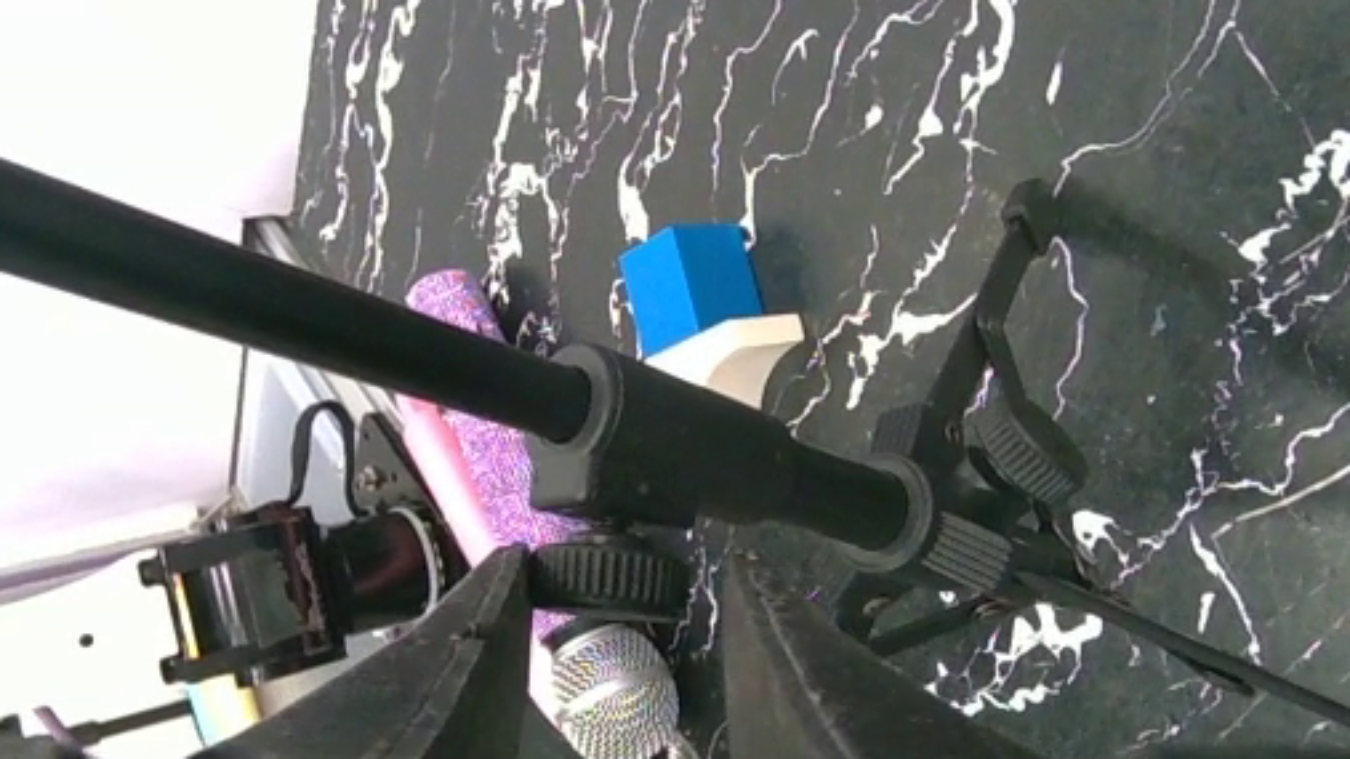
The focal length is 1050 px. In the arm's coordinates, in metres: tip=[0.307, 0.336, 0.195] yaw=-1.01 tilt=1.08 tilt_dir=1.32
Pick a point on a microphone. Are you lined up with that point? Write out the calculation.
Microphone: at (603, 688)
Where the gripper would land, going straight down: (1028, 476)
Error right in the picture ≈ -0.197 m
Error up in the picture ≈ -0.124 m
Picture right, in the arm's axes = (cos(yaw), sin(yaw)) = (cos(-1.01), sin(-1.01)) = (0.532, -0.847)
Picture up, in the arm's axes = (-sin(yaw), cos(yaw)) = (0.847, 0.532)
Move = error right × picture right + error up × picture up = -0.197 × (0.532, -0.847) + (-0.124) × (0.847, 0.532) = (-0.210, 0.101) m
New position = tip + move = (0.307, 0.336) + (-0.210, 0.101) = (0.097, 0.437) m
Distance to move = √((-0.210)² + 0.101²) = 0.233 m
Lined up (within 0.02 m)? 0.233 ≥ 0.02, so no
